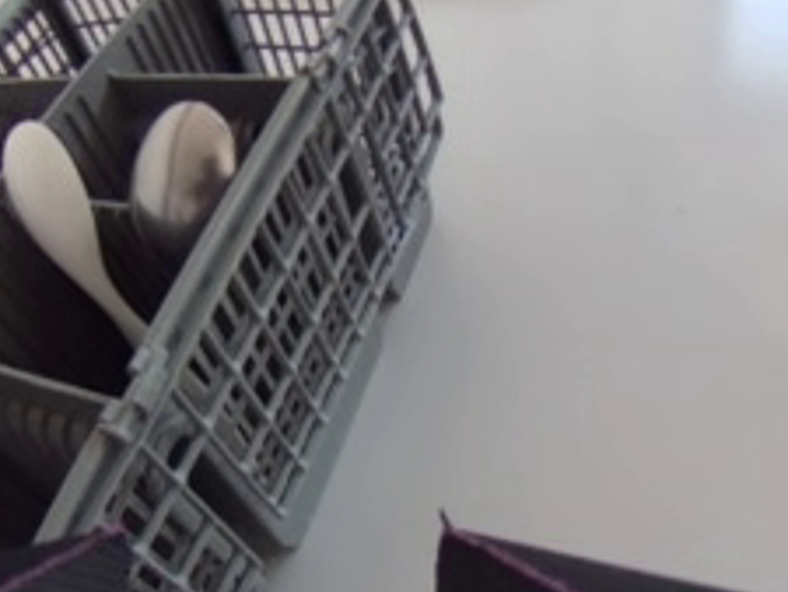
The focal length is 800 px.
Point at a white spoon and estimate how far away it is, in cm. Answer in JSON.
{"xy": [43, 183], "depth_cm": 19.3}
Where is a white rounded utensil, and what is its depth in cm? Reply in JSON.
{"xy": [183, 166], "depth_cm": 18.0}
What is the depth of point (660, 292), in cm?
26.0
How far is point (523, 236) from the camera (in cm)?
29.0
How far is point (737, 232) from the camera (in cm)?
26.3
